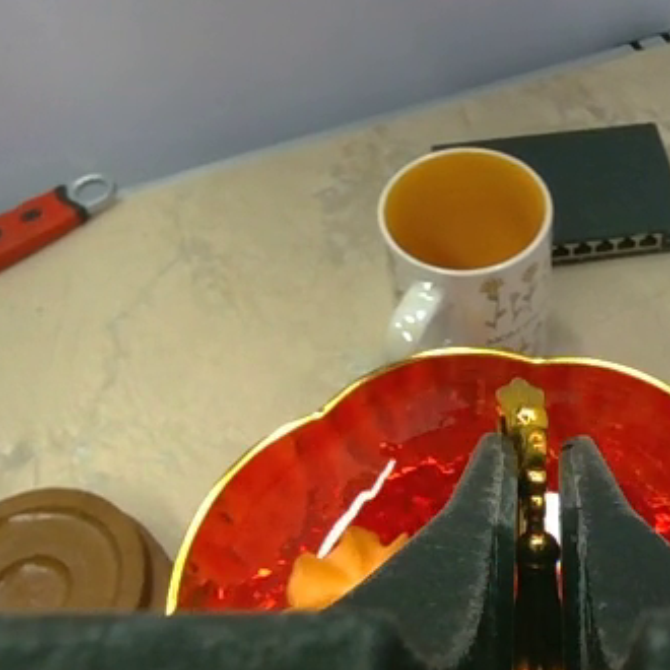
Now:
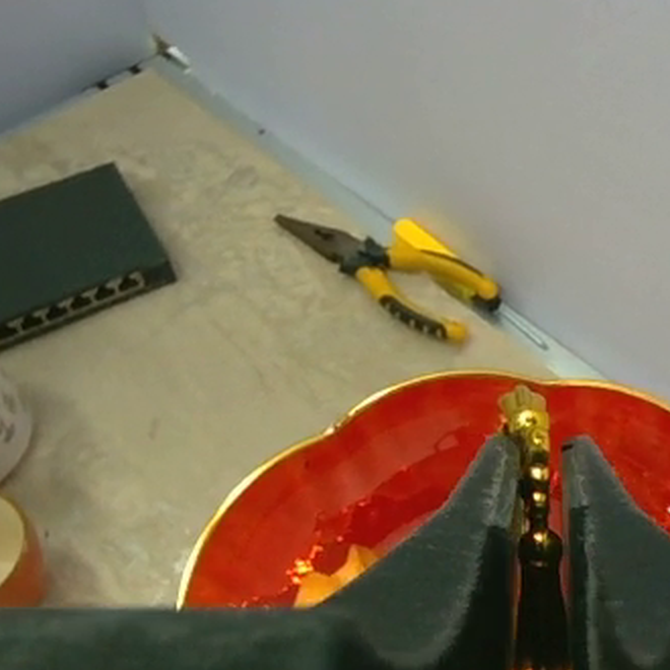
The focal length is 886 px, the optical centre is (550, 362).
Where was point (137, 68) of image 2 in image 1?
[669, 35]
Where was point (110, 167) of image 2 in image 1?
[650, 128]
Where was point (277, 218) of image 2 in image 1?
out of view
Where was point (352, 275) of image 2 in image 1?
out of view
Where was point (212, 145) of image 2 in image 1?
out of view
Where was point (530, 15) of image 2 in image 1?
out of view
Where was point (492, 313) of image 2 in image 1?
out of view
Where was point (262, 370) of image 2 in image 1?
out of view
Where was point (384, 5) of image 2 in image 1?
out of view
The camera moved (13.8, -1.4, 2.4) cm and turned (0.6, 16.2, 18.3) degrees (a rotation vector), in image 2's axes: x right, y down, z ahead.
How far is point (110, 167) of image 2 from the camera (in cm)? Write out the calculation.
Same point in image 1: (650, 128)
Lens distortion: small
Without the rotation = (650, 128) rotated by (-0.6, -16.2, -18.3) degrees = (323, 154)
Shift in x = 323 − 110 = 213 px
Pixels from centre = 323 − 550 = -227 px
Depth = (focal length × move right − pixels from centre × move ahead) / shift = (886 × 13.8 − (-227) × 2.4) / 213 = (12226.8 − (-544.8)) / 213 = 12771.6 / 213 = 60.0 cm
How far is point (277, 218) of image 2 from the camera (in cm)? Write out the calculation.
Same point in image 1: out of view, so can't triangulate
Depth ≈ 59.5 cm
